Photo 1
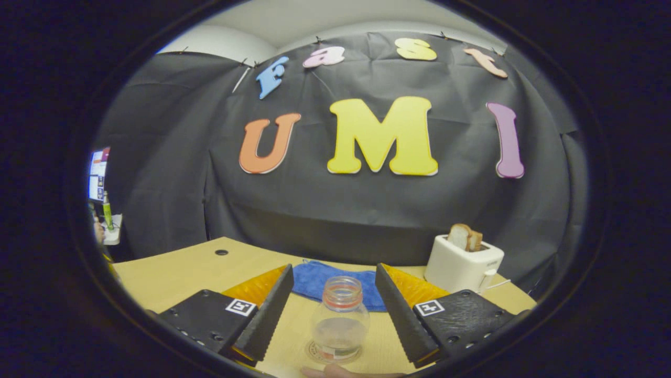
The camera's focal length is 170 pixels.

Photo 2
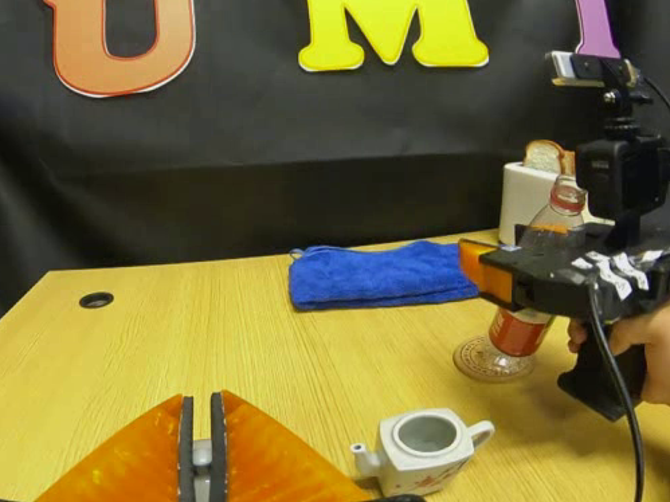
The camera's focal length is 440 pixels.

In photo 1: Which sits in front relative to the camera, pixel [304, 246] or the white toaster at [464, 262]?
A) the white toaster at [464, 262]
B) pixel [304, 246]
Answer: A) the white toaster at [464, 262]
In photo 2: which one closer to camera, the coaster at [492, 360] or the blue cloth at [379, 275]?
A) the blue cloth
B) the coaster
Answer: B) the coaster
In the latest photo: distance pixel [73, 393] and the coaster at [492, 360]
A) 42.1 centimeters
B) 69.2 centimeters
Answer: A) 42.1 centimeters
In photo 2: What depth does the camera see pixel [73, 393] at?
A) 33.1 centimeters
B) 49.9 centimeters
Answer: A) 33.1 centimeters
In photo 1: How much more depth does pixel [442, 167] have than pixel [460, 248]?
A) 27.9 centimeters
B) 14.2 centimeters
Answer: B) 14.2 centimeters
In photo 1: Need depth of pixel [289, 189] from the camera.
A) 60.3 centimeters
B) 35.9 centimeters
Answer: A) 60.3 centimeters
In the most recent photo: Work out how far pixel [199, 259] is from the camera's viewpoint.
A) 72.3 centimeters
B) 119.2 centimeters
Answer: A) 72.3 centimeters
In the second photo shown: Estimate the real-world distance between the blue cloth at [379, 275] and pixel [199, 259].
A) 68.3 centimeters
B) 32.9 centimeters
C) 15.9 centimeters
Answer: B) 32.9 centimeters
